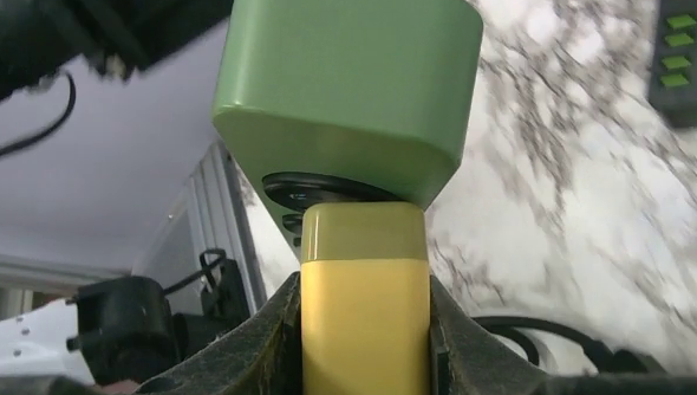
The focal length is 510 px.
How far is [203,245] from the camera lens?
0.650 meters

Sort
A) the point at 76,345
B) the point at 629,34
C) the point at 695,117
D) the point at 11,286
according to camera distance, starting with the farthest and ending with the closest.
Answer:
the point at 11,286, the point at 76,345, the point at 629,34, the point at 695,117

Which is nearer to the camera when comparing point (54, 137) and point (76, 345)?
point (76, 345)

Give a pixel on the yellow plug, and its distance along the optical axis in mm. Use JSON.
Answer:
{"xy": [366, 323], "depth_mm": 110}

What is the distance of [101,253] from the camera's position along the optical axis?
787mm

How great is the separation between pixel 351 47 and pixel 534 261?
0.245m

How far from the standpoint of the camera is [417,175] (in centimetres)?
10.9

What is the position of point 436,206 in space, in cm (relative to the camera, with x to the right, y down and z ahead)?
(6.6, 0.7, 37.8)

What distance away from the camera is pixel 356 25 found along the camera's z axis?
0.098 meters

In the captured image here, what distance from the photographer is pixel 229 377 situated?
0.076 m

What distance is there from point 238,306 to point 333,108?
0.481m

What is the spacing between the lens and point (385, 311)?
111 millimetres

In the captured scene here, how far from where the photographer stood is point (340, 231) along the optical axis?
0.385ft

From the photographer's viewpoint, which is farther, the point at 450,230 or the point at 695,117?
the point at 450,230

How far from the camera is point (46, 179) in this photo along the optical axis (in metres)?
0.674

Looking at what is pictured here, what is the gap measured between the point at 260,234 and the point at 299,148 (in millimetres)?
462

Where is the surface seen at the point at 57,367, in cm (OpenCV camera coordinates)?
(-22.7, 13.3, 41.0)

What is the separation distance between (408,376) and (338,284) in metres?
0.025
